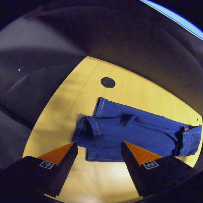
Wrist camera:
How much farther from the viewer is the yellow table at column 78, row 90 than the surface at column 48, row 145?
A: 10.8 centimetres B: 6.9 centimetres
A

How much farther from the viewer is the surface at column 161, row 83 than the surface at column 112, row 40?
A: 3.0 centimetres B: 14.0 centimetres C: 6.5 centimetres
B

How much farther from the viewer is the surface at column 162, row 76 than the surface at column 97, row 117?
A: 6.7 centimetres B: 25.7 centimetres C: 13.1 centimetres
A

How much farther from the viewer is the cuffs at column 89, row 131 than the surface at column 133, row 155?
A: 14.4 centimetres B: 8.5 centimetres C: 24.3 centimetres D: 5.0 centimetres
A

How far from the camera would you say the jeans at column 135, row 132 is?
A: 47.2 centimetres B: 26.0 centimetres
B

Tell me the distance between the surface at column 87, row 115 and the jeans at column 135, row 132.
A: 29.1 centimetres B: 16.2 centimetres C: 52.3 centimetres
B

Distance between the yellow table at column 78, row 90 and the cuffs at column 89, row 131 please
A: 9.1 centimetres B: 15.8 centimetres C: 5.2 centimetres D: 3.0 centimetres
B

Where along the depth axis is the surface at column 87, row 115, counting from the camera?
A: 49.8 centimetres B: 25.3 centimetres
B

